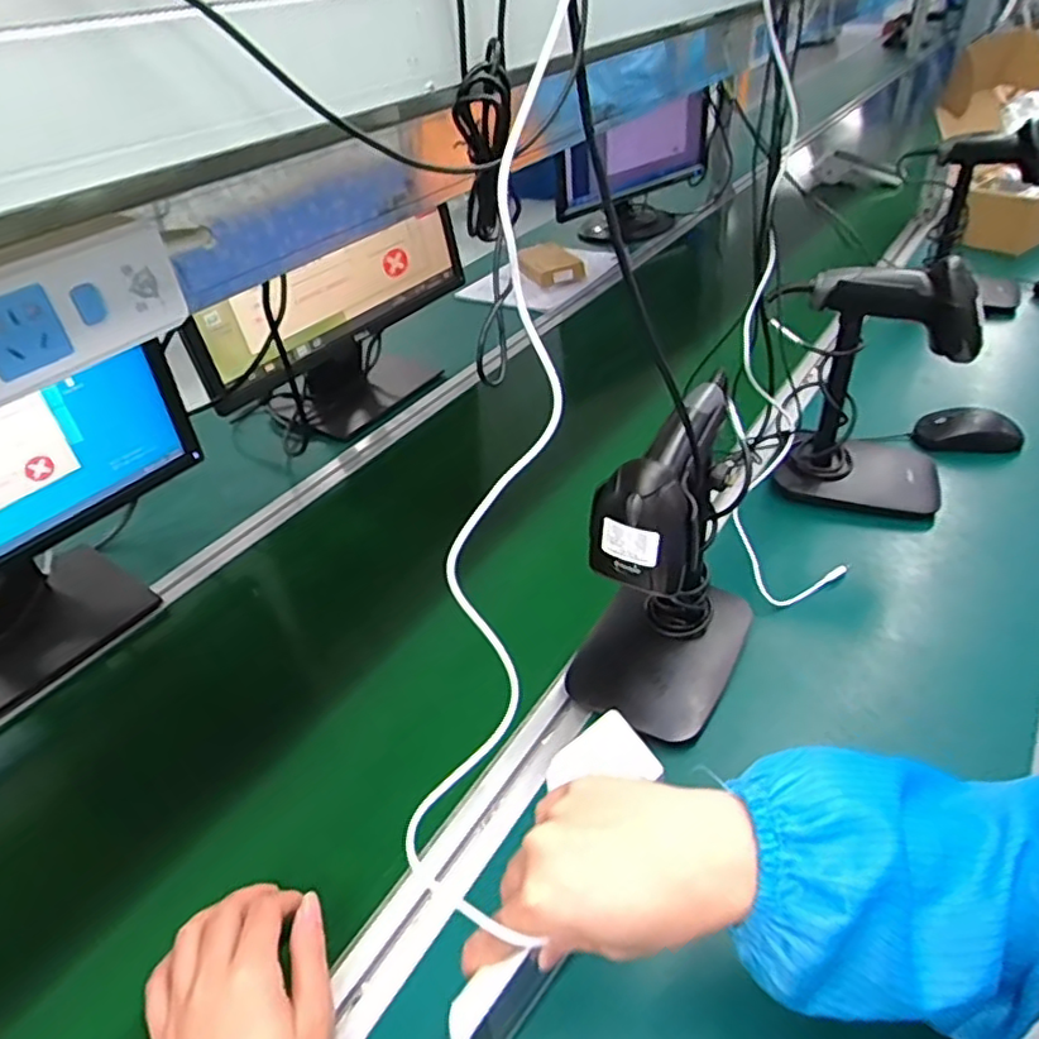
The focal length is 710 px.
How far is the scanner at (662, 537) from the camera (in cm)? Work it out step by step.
Edges: (721, 375), (664, 745)
Physical size ≈ 28.6 cm
Size in the image = sqrt((721 - 664)^2 + (745 - 375)^2) = 374 px
Depth = focal length * physical size / size in the image = 710 * 28.6 / 374 = 54.3 cm
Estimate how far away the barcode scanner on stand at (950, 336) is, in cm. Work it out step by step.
Edges: (953, 254), (901, 517)
Physical size ≈ 26.2 cm
Size in the image = sqrt((953 - 901)^2 + (517 - 254)^2) = 268 px
Depth = focal length * physical size / size in the image = 710 * 26.2 / 268 = 69.4 cm
